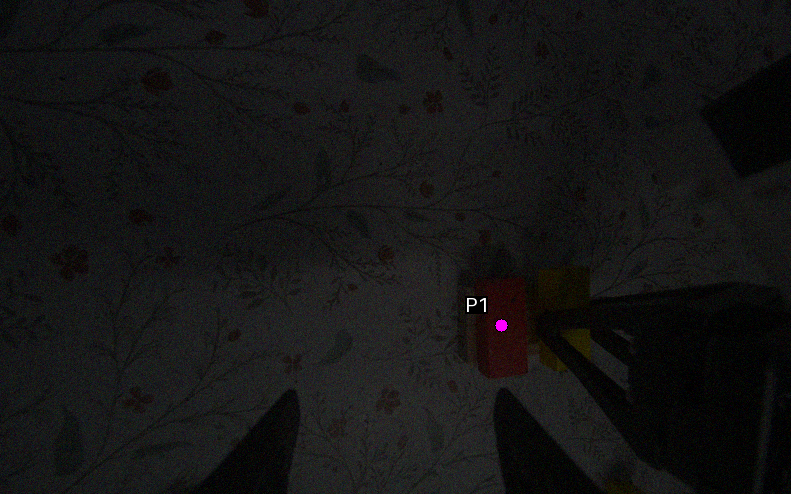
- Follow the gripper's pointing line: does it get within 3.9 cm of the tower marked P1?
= No
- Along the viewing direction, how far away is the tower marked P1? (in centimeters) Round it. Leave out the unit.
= 18
